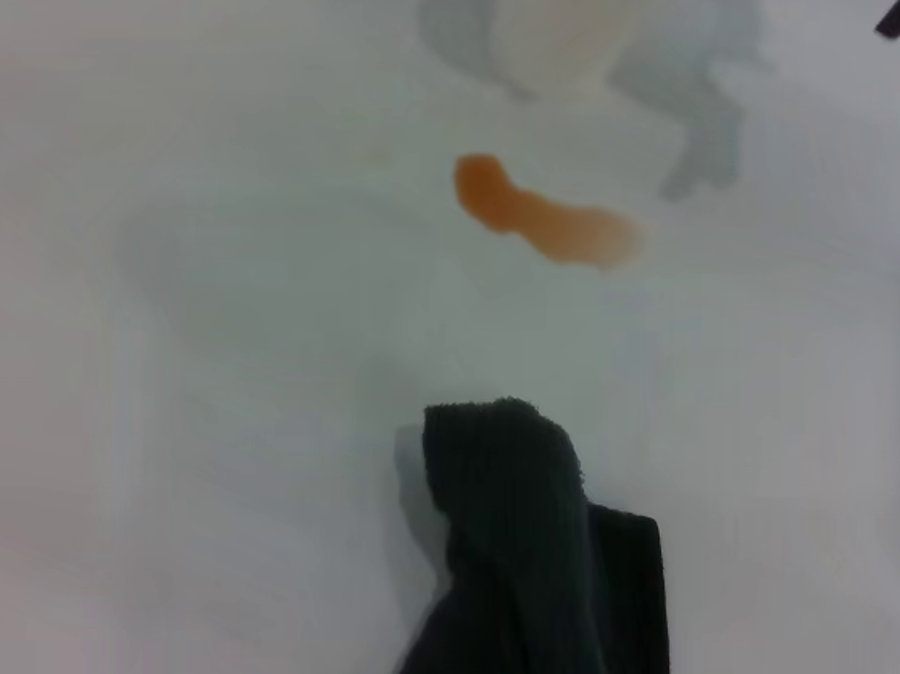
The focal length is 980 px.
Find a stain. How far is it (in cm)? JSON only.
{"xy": [537, 218], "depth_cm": 36.3}
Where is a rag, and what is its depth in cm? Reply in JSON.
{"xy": [537, 563], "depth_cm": 25.9}
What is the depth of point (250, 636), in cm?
25.6
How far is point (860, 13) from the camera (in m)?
0.49
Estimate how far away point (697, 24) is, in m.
0.46
